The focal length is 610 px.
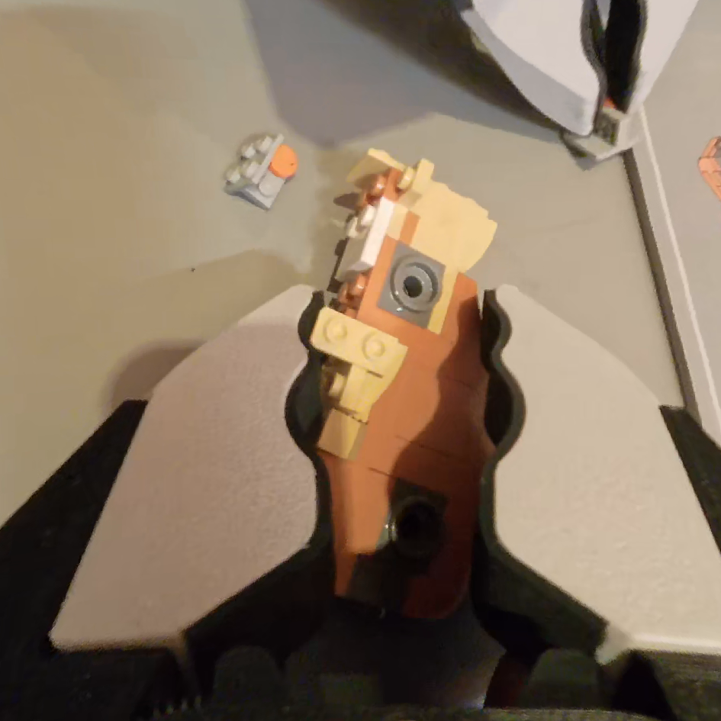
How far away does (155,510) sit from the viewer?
78mm

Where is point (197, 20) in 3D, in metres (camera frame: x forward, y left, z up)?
(0.175, 0.045, 0.097)

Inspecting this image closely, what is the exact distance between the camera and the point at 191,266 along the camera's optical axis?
0.158 meters

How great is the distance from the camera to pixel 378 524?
12.0cm

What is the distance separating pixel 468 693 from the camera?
0.137 meters

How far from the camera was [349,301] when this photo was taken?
0.134 meters

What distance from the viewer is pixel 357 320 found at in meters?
0.117

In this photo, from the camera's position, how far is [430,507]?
0.400ft

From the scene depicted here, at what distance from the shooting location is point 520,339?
4.16 inches

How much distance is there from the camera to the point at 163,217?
16.1cm
